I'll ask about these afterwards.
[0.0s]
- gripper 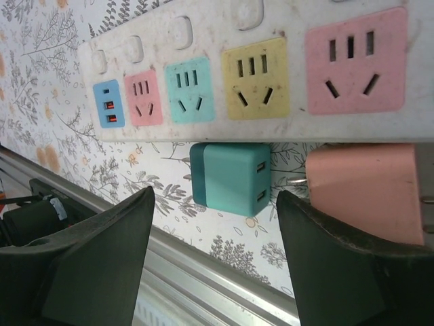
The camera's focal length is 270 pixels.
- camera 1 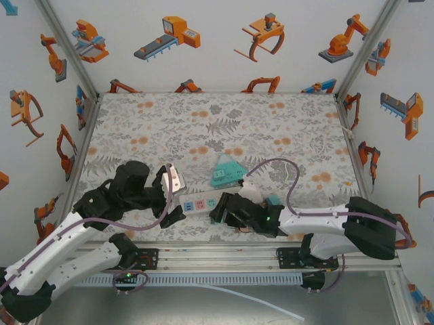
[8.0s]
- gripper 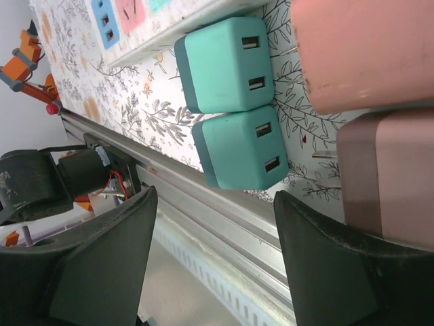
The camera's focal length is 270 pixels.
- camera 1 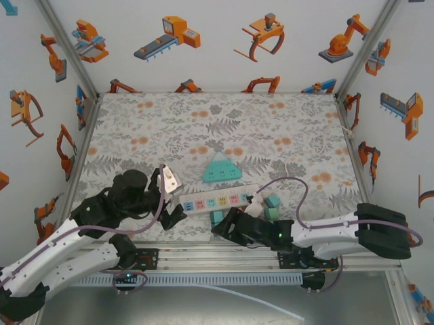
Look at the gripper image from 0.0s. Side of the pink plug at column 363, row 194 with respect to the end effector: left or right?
right
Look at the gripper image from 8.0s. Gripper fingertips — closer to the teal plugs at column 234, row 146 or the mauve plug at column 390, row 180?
the teal plugs
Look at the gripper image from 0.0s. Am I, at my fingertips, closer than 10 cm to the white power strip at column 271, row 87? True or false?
true
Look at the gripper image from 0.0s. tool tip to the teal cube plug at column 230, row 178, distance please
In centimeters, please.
1.3 cm
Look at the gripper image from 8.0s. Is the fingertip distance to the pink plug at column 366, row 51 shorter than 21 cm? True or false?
true
